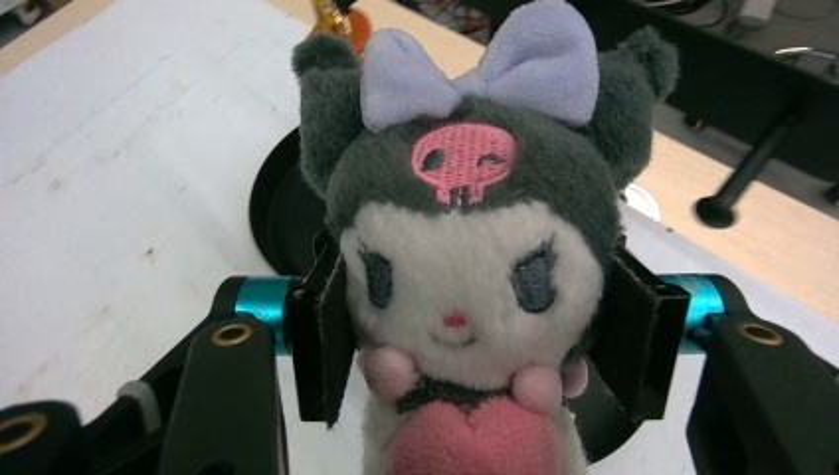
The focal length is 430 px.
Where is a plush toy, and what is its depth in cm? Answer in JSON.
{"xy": [467, 171], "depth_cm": 6.6}
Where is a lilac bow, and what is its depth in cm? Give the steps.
Pixel: (535, 74)
Edges: (364, 69), (597, 62)
Span in the image = √((597 - 364)² + (69 - 62)²) = 233 px
Real span ≈ 3.9 cm
Distance = focal length · real span / span in the image = 430 · 3.9 / 233 = 7.2 cm
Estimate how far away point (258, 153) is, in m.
0.361
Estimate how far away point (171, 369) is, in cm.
6.7
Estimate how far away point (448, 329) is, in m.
0.068
